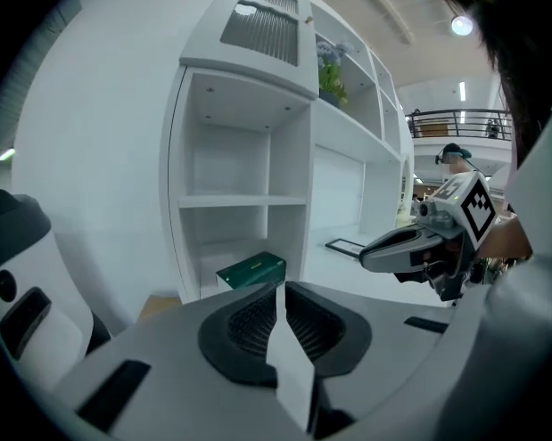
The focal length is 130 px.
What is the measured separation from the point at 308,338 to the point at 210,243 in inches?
18.16

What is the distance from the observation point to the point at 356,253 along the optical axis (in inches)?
21.20

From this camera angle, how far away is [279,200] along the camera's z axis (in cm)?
28.3

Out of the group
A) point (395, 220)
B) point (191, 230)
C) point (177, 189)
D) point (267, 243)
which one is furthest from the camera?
point (395, 220)

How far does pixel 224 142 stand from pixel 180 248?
37.2cm

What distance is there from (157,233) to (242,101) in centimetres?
46.1

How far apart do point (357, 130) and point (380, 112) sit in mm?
250

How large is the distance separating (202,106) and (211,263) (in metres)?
0.48

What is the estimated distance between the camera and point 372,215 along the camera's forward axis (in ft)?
2.57

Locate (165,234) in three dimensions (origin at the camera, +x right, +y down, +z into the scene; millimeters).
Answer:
(-184, 24, 188)

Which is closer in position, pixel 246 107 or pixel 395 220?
pixel 246 107

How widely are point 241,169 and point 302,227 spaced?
0.996 feet

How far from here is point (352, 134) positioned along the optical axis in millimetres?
402

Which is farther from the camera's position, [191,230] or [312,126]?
[191,230]

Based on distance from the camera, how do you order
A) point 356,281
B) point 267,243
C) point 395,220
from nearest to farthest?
point 356,281 < point 267,243 < point 395,220

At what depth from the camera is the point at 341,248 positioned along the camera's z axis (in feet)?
1.97

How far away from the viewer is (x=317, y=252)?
597 millimetres

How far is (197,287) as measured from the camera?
0.28m

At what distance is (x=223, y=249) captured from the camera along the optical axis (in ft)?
1.55

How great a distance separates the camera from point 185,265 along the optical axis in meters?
0.21

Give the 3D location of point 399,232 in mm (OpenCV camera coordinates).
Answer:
(193, 20, 166)

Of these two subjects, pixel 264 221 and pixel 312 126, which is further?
pixel 264 221

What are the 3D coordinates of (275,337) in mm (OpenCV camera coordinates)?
(-3, 232, 218)
